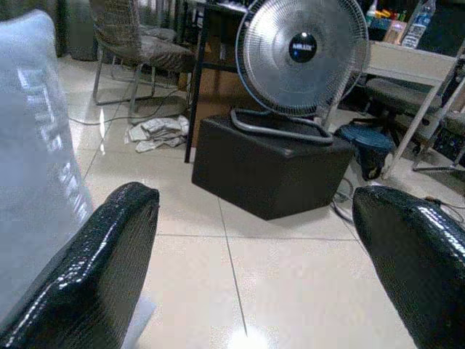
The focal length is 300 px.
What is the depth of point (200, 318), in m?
0.76
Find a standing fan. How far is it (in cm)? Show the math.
Pixel: (301, 46)
Edges: (237, 64), (361, 74)
Size in the image = sqrt((361 - 237)^2 + (74 - 64)^2) = 124 px
Actual size ≈ 43.1 cm
Distance = focal length * actual size / size in the image = 300 * 43.1 / 124 = 104.3 cm
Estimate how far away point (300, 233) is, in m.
1.10
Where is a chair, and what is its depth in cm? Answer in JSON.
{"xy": [142, 43], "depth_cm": 144.4}
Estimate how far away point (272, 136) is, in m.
1.04
